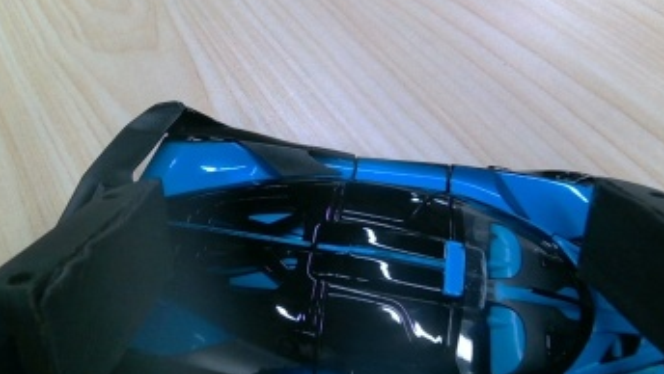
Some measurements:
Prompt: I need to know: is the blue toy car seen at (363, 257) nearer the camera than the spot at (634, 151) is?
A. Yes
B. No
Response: A.

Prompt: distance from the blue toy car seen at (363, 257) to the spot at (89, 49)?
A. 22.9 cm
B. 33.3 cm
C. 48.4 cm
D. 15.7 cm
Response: D.

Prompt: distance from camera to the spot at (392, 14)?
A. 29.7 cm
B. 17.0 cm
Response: B.

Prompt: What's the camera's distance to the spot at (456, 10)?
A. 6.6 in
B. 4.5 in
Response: A.

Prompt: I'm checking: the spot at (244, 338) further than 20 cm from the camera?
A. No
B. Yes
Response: A.

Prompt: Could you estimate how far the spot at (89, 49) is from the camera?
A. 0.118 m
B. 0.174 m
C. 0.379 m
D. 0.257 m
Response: B.

